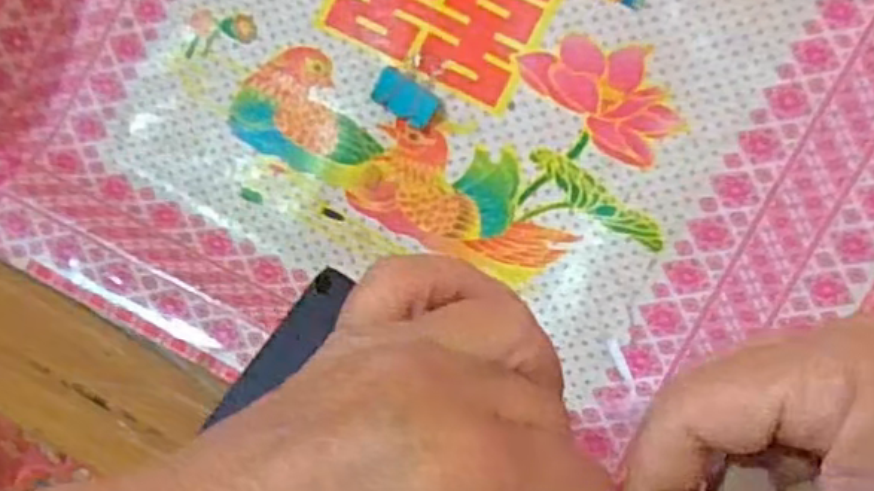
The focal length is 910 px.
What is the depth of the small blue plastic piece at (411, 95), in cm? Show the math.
Endpoints: (378, 75), (436, 122)
Real span ≈ 3.7 cm
Span in pixels = √((436 − 378)² + (122 − 75)²) = 75 px
Distance = focal length × real span ÷ span in pixels = 910 × 3.7 ÷ 75 = 44.9 cm
